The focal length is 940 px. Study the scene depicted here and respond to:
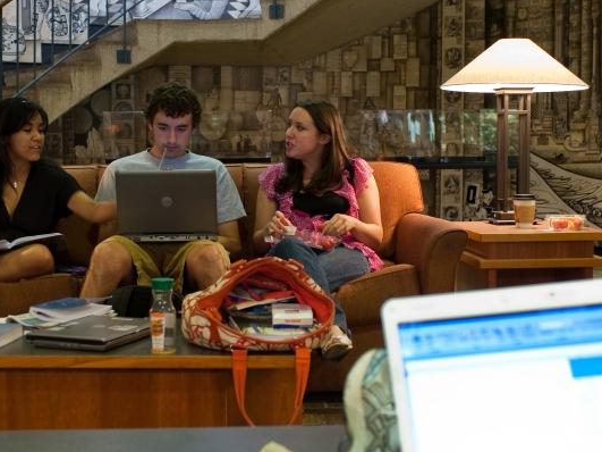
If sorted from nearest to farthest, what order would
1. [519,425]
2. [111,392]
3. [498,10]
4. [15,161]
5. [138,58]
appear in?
[519,425] < [111,392] < [15,161] < [138,58] < [498,10]

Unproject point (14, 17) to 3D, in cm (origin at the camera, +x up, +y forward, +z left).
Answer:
(198, 886, 274)

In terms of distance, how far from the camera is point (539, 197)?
30.8ft

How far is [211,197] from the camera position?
3.89 meters

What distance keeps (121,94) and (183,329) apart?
22.7 feet

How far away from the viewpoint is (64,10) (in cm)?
897

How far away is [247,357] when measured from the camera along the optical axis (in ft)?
7.99

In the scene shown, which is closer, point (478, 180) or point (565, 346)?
point (565, 346)

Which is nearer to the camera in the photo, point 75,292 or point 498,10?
point 75,292

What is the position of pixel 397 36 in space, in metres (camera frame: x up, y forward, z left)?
(1.91, 9.60, -0.97)

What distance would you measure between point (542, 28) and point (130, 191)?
6.46 meters

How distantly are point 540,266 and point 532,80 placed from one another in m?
0.86

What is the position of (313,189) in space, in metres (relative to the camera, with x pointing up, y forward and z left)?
(0.17, 4.24, -0.05)

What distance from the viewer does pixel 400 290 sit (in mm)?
3760

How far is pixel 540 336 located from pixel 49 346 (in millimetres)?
1824

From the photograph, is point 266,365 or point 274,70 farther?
point 274,70

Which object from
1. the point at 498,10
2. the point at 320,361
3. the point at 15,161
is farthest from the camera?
the point at 498,10

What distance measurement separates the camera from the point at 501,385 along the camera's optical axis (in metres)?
0.88

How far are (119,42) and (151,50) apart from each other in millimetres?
277

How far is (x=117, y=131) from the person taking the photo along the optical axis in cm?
722

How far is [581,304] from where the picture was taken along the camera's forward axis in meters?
0.92

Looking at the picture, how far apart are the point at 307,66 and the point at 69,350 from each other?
733 cm

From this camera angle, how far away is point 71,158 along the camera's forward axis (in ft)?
29.2
